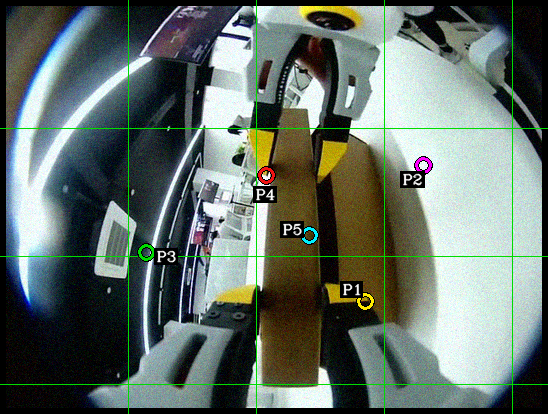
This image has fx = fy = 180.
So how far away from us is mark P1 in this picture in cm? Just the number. 8.1
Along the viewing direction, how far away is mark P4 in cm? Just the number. 16.4
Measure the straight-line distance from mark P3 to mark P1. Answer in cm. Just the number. 464.3
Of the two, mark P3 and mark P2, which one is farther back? mark P3
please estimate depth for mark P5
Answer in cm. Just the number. 13.0
